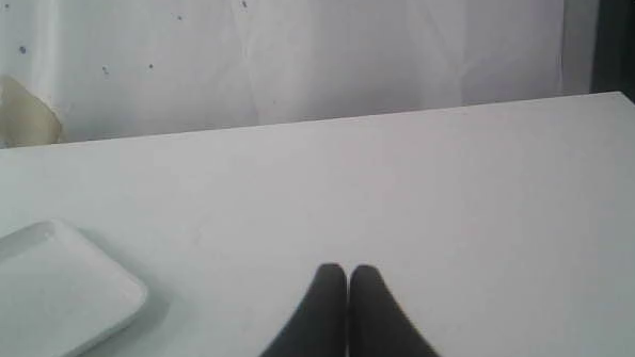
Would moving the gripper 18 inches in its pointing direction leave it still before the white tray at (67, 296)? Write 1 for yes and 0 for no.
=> 0
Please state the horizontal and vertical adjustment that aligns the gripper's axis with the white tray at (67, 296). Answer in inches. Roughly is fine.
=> The gripper should go 9 inches to the left and 7 inches down.
